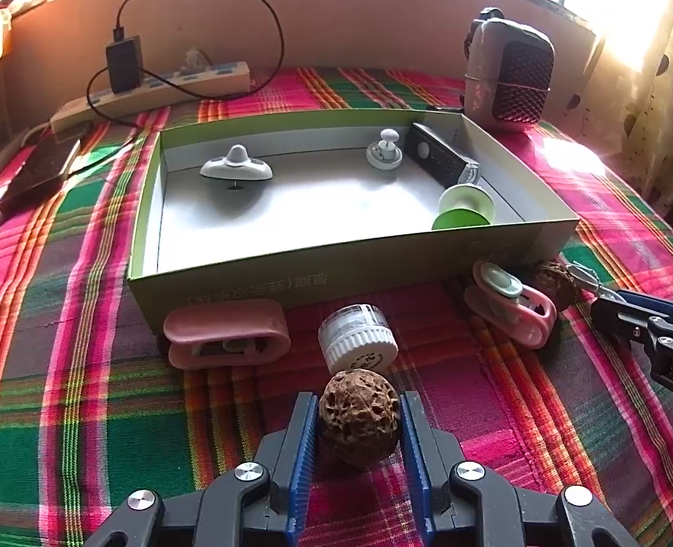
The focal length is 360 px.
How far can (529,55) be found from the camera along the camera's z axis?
29.2cm

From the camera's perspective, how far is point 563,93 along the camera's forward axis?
0.591 meters

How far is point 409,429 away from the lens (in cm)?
9.1

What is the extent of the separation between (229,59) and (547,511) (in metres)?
0.576

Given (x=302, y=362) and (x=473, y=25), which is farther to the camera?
(x=473, y=25)

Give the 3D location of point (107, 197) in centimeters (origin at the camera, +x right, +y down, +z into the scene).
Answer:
(-16.6, -5.9, 21.9)

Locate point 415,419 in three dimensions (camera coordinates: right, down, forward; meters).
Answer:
(0.022, 0.041, 0.094)

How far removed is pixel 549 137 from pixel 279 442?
490 mm

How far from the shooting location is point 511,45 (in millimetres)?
280

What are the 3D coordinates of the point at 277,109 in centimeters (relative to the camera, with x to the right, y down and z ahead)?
(-6.1, -16.8, 33.8)

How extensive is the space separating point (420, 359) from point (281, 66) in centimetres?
49.7

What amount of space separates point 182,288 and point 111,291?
6.7 cm

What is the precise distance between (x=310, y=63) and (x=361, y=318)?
19.53 inches

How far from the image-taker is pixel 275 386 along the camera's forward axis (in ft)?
0.444

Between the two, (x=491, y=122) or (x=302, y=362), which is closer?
(x=302, y=362)

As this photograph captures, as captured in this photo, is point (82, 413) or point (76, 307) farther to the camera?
point (76, 307)

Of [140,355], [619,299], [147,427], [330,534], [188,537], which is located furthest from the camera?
[619,299]

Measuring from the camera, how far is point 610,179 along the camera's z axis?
0.340m

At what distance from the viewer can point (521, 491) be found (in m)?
0.064

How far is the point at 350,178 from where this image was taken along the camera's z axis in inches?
9.52

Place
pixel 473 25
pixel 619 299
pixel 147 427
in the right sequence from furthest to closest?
pixel 473 25 > pixel 619 299 > pixel 147 427

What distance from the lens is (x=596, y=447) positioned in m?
0.118

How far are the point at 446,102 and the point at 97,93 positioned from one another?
45.7 centimetres
